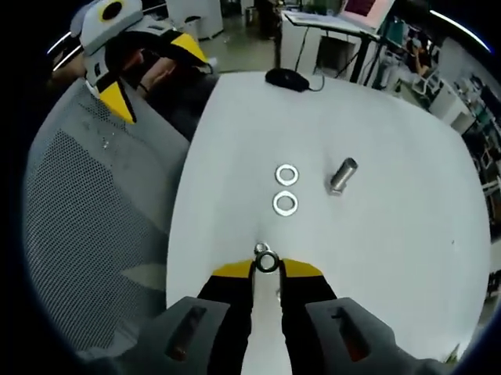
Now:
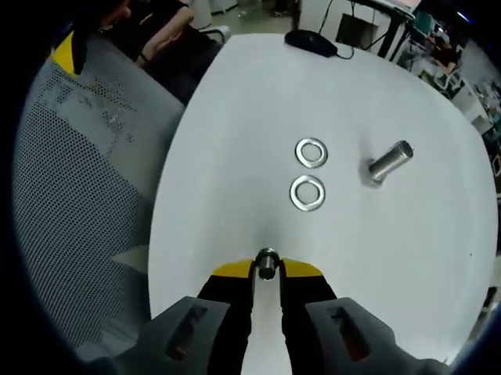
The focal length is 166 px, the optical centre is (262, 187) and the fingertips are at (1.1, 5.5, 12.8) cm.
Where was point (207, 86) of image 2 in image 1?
[206, 125]
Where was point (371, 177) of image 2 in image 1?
[332, 188]
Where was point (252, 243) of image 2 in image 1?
[247, 243]
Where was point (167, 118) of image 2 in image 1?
[176, 154]
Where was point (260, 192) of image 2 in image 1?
[251, 206]
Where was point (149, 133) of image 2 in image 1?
[158, 164]
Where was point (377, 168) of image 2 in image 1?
[336, 180]
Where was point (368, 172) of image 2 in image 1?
[330, 184]
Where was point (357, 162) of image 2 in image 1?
[322, 177]
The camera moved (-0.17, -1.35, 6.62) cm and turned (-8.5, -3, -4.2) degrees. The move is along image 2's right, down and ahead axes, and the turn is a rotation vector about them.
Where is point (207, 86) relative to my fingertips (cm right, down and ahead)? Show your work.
Same point in image 1: (206, 125)
Lens distortion: too large to triangulate
Estimated depth ≈ 21.1 cm
Right of the camera ≈ -8.5 cm
Down from the camera ≈ -15.6 cm
Offset = (right, down, depth) - fingertips = (-8.5, -15.6, 21.1) - (1.1, 5.5, 12.8) = (-9.6, -21.1, 8.3) cm
Would the fingertips close on that exact spot? no
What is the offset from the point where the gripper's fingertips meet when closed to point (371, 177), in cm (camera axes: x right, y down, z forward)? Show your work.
Same point in image 1: (332, 188)
Lens distortion: too large to triangulate
Estimated depth ≈ 14.8 cm
Right of the camera ≈ 11.5 cm
Down from the camera ≈ -1.0 cm
Offset = (right, down, depth) - fingertips = (11.5, -1.0, 14.8) - (1.1, 5.5, 12.8) = (10.4, -6.5, 2.0) cm
Would the fingertips close on that exact spot? no
